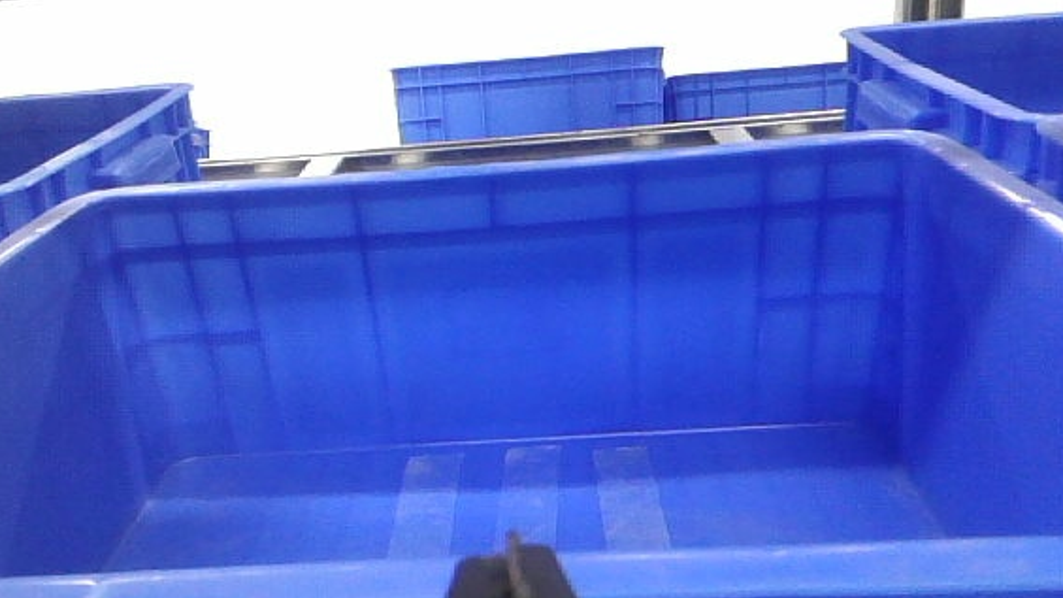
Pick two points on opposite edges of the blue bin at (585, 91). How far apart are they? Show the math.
Actual size ≈ 42.8 cm
Opposite edges: (397, 107), (662, 84)
Apparent size = √((662 - 397)² + (107 - 84)²) = 266 px
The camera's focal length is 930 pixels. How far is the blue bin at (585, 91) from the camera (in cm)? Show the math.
Depth = focal length × actual size / apparent size = 930 × 42.8 / 266 = 149.6 cm
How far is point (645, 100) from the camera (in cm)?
150.3
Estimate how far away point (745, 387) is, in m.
0.513
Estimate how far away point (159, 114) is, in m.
0.705
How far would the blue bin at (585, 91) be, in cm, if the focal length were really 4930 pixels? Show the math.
Depth = focal length × actual size / apparent size = 4930 × 42.8 / 266 = 793.2 cm
